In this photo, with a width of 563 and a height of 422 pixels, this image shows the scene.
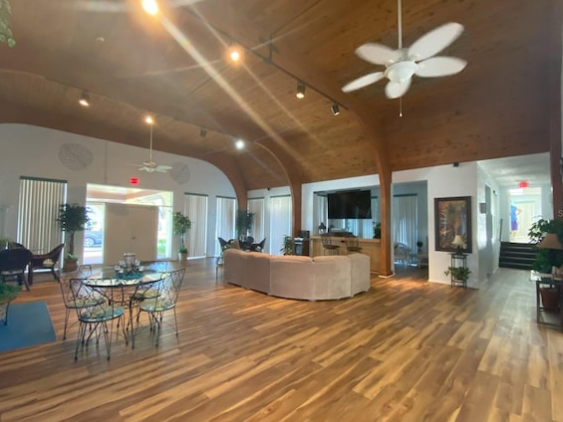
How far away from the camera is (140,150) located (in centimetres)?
898

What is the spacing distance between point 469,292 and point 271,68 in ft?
20.0

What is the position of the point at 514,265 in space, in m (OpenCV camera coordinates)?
(7.54, 1.76, 8.76)

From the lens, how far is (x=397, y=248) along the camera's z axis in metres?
9.27

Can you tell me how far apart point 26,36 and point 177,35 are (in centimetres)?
208

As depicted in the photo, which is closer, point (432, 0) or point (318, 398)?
point (318, 398)

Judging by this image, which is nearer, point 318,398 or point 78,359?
point 318,398

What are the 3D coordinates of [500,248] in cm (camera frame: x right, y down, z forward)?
(759, 130, 938)

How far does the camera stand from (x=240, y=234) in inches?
450

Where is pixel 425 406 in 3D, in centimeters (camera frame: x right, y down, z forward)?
(114, 154, 211)

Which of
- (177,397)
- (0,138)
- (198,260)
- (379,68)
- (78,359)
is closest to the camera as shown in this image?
(177,397)

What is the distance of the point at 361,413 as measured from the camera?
2019mm

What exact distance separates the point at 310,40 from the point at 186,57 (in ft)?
6.59

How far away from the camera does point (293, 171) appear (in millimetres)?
9371

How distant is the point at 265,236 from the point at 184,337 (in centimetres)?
812

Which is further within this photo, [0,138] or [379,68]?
[0,138]

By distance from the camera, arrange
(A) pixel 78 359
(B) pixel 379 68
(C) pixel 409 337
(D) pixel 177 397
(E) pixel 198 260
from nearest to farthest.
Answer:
(D) pixel 177 397 < (A) pixel 78 359 < (C) pixel 409 337 < (B) pixel 379 68 < (E) pixel 198 260

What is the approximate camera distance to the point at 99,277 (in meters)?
3.51

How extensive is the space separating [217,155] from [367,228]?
675cm

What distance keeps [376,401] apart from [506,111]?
583cm

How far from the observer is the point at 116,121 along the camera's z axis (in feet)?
25.0

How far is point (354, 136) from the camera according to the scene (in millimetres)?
7231

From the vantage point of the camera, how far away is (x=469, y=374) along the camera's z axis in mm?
2576
